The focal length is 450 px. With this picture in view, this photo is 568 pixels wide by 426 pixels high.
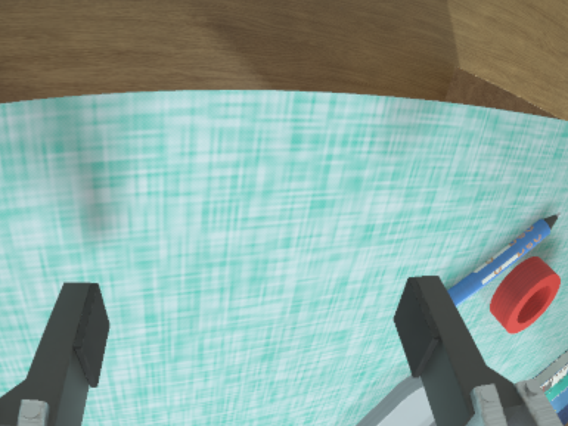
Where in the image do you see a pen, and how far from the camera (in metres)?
(502, 260), 0.233 metres

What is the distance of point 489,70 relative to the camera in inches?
45.31

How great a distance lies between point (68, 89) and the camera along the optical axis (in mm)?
775

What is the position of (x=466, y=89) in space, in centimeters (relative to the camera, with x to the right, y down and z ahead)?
(48.0, -32.4, 107.1)

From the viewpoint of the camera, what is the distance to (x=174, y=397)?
0.664ft

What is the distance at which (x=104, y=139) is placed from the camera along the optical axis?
0.12 metres

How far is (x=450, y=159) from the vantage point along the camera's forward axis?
0.19 metres

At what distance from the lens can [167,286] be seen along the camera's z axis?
16.4cm

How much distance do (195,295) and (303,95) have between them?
0.09 m

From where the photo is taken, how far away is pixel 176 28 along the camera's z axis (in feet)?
2.63

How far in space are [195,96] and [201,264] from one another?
0.213ft

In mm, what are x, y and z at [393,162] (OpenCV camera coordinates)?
(44, -20, 174)

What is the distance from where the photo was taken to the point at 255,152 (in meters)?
0.15
